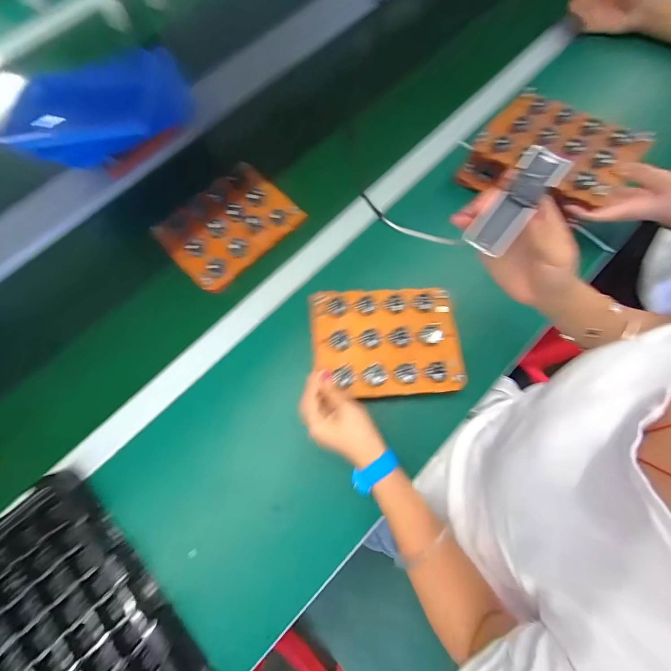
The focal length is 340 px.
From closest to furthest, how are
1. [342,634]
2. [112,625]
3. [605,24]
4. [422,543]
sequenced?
[422,543], [112,625], [605,24], [342,634]

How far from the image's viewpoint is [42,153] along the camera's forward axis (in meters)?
0.470

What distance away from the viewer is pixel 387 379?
0.431 meters

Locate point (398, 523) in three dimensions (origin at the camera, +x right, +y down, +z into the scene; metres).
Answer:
(0.066, 0.195, 0.352)

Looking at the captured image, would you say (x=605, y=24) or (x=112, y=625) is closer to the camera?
(x=112, y=625)

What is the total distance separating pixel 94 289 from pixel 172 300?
14.5 cm

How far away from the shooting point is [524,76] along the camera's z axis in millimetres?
684

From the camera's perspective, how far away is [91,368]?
702 mm

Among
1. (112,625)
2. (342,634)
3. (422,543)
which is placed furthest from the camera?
(342,634)

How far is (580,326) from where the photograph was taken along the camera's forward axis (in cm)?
34.5

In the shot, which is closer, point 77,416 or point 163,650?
point 163,650

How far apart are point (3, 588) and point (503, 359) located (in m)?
0.662

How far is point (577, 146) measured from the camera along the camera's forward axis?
46.4cm

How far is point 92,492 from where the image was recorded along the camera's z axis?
415 mm

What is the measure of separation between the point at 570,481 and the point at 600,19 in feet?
2.758

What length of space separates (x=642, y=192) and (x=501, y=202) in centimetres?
34.2

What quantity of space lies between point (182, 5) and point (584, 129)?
813 mm

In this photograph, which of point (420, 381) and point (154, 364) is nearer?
point (420, 381)

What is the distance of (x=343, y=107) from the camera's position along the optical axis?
128.4 cm

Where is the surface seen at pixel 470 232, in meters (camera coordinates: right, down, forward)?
(0.110, -0.084, 0.275)

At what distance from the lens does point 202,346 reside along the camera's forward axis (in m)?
0.488

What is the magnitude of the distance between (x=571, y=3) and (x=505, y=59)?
0.881 meters

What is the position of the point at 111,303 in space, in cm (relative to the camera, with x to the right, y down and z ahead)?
(-46.6, -6.7, 70.6)
